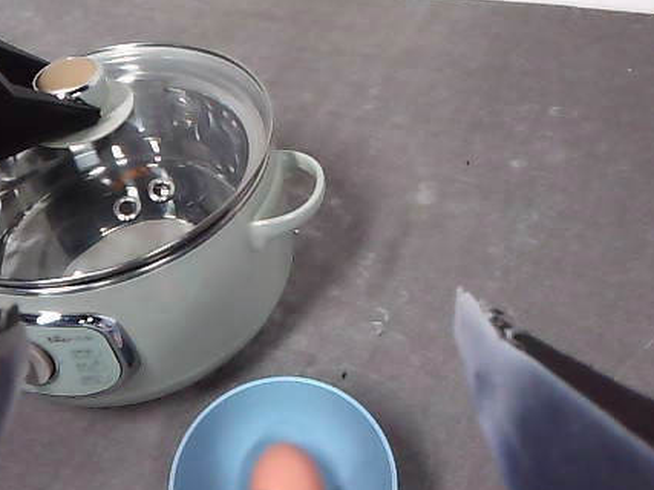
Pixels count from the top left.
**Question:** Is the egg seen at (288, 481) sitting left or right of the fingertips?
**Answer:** right

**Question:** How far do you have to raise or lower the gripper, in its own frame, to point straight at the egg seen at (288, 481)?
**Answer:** down: 21.1 centimeters

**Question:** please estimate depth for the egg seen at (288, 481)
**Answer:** 37.6 centimeters

